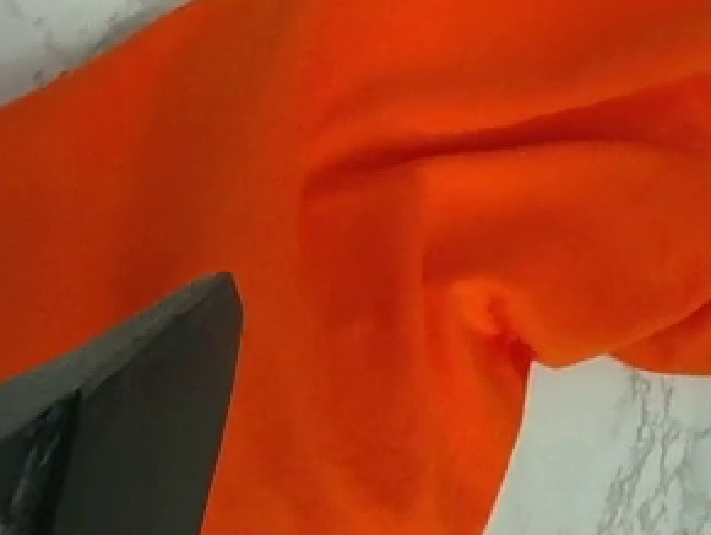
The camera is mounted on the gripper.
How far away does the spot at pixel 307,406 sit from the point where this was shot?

Around 27.7 cm.

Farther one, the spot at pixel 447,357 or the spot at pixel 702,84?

The spot at pixel 702,84.

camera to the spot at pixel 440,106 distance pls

Around 34.9 cm.

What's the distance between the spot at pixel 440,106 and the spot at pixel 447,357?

Around 9.2 cm.

